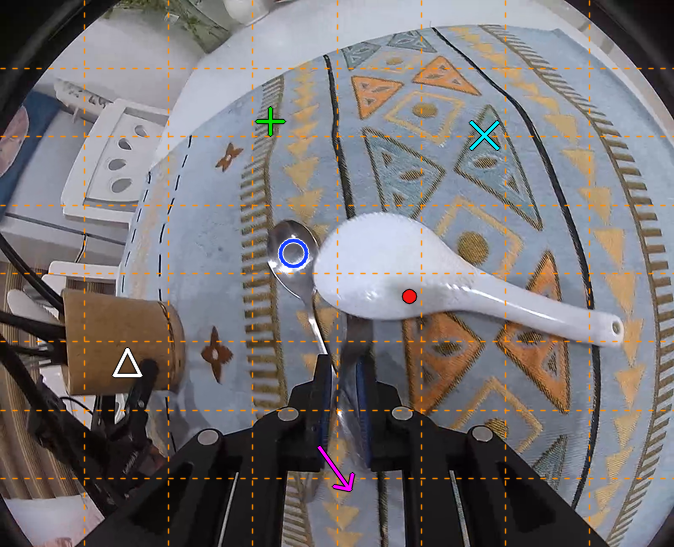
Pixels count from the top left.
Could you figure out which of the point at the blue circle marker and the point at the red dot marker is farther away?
point at the blue circle marker
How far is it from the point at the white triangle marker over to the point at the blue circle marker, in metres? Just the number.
0.168
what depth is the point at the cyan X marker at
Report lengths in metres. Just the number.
0.117
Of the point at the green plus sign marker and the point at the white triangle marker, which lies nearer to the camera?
point at the white triangle marker
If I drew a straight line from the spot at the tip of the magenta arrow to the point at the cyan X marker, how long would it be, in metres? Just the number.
0.239
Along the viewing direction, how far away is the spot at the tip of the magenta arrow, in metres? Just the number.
0.134
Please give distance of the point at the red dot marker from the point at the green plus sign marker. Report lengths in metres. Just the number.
0.224
